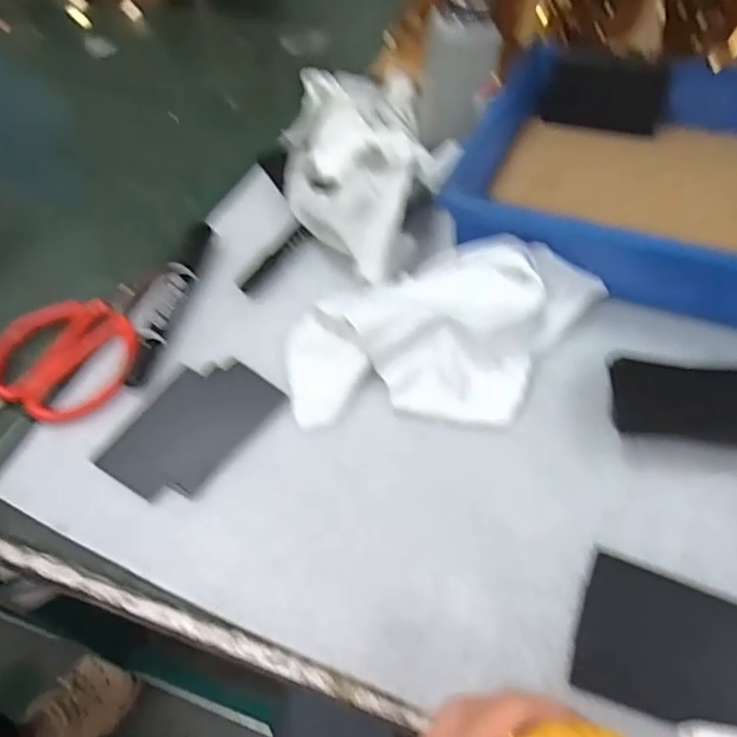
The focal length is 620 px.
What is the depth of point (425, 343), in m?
0.382
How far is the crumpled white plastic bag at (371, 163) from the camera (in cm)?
49.6
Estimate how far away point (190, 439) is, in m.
0.394
